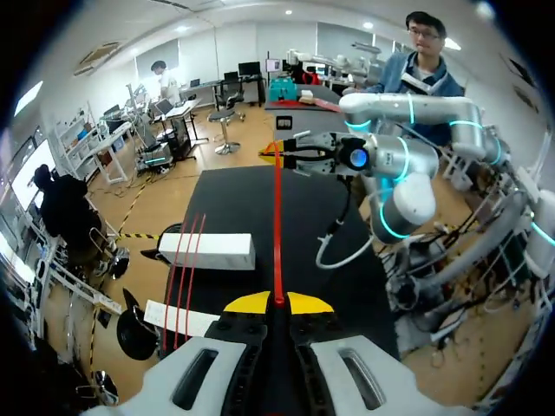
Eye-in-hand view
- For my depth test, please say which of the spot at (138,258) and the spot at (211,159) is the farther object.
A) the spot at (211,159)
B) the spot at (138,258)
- A
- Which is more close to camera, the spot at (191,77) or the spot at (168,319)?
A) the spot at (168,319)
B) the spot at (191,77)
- A
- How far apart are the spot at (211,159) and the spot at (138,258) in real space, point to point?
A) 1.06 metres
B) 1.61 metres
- B
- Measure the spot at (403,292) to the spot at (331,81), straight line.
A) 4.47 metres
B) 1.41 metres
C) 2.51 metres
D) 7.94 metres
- A
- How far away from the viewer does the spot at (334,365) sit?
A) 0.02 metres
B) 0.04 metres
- B
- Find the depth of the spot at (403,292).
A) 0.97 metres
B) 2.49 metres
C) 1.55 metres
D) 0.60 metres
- A
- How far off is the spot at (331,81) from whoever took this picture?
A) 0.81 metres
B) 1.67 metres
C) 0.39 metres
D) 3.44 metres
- D
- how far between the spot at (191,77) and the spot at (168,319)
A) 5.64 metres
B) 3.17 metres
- A
